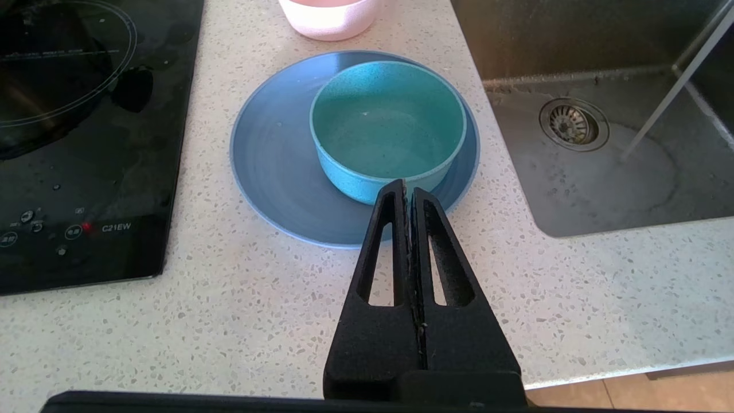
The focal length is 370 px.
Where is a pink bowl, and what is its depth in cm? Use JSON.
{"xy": [330, 20], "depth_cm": 37.1}
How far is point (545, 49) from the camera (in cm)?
64.0
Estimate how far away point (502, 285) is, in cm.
26.2
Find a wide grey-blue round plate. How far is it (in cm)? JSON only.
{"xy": [291, 194], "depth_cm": 28.5}
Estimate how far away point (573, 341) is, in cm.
24.5
